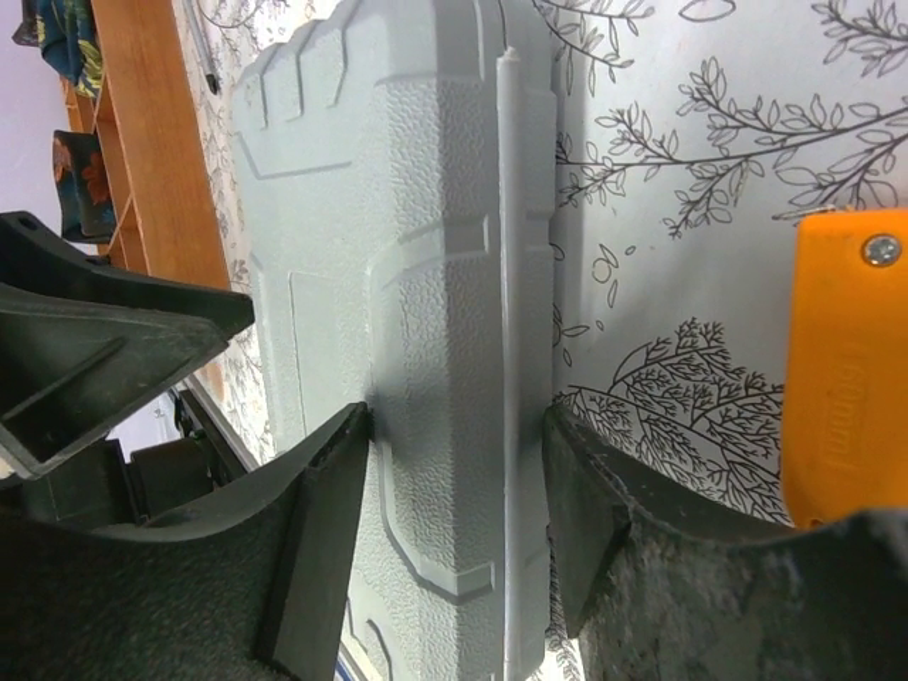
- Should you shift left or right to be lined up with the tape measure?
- Right
